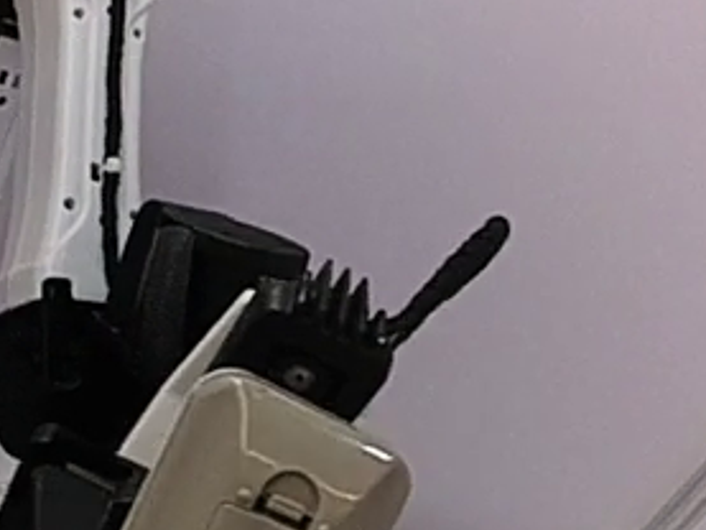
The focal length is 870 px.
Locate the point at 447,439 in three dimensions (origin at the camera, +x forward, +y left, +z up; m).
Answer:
(0.858, -0.094, -0.176)

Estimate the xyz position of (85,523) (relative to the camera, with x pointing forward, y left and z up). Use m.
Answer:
(0.196, 0.065, -0.061)

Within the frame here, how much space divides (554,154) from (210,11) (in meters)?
0.318

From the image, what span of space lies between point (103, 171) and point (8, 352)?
0.088 m

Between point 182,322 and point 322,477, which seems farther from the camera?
point 182,322

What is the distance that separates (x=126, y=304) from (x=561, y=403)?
0.624 meters

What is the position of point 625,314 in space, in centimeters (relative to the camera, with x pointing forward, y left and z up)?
(81.2, -26.3, -4.8)

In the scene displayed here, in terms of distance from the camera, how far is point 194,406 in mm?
163

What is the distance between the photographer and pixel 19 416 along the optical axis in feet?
1.072

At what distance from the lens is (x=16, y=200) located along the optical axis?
370 mm

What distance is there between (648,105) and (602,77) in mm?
51

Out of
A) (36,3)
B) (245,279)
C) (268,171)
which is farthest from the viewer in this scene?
(268,171)

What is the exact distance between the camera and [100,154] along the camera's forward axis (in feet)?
1.213

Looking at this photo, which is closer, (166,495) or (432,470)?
(166,495)

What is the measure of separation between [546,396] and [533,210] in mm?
201

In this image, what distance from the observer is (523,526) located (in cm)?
91.3

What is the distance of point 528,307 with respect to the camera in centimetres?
80.3

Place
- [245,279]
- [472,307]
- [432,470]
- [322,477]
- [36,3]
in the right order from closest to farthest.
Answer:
1. [322,477]
2. [245,279]
3. [36,3]
4. [472,307]
5. [432,470]

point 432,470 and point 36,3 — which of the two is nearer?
point 36,3

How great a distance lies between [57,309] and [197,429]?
0.195 m

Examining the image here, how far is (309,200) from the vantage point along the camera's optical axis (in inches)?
29.43

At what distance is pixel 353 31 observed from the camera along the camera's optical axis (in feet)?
2.268

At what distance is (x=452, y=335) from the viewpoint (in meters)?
0.810
